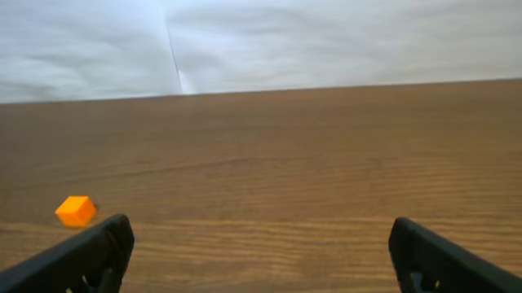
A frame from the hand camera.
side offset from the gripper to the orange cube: 23cm to the left
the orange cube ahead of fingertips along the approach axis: 17cm
